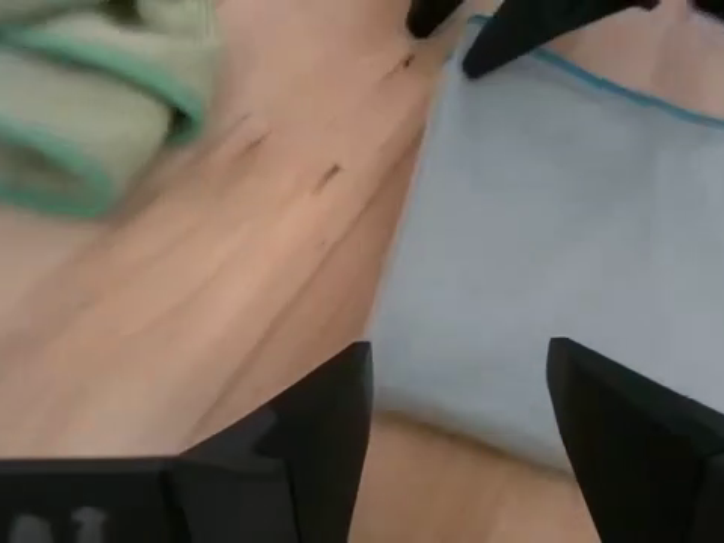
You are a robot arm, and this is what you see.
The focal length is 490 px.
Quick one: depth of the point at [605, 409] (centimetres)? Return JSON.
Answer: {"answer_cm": 7.4}
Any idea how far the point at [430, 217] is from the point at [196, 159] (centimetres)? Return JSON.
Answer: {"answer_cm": 7.8}
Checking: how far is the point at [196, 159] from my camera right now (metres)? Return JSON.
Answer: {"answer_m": 0.161}
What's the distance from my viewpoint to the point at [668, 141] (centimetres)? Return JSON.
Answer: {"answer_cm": 21.5}
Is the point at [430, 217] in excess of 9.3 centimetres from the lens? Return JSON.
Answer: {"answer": true}
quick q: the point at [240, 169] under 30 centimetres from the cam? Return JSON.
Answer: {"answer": true}
